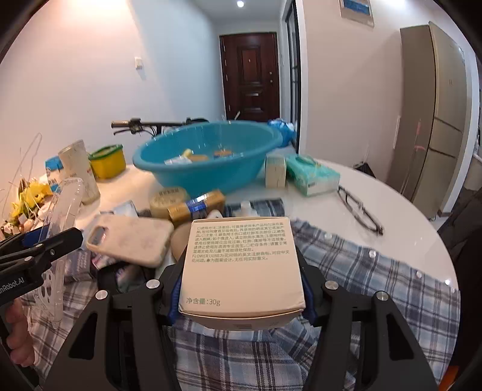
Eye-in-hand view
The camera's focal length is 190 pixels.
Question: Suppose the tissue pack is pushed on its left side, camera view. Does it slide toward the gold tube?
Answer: no

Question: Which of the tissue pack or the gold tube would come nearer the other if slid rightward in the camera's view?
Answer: the gold tube

